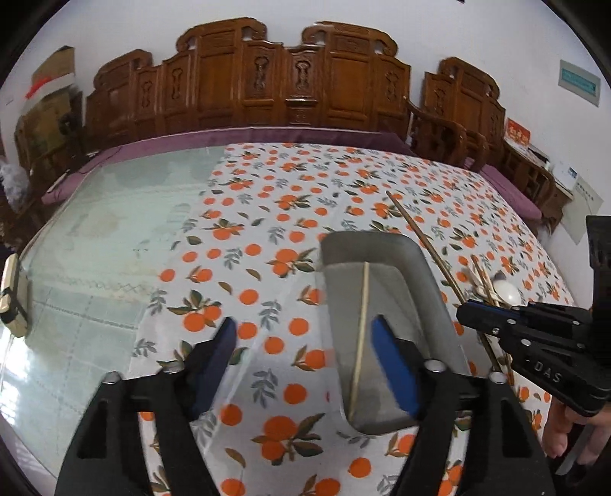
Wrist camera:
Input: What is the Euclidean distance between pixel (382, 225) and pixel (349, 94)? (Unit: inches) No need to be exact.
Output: 41 in.
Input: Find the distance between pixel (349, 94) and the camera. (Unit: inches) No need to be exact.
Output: 39 in.
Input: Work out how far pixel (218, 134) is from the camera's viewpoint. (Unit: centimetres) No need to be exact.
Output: 97 cm.
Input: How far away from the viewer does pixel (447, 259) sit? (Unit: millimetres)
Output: 324 mm.
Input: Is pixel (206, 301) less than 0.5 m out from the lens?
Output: Yes.
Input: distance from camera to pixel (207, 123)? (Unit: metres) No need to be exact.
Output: 1.04 m.
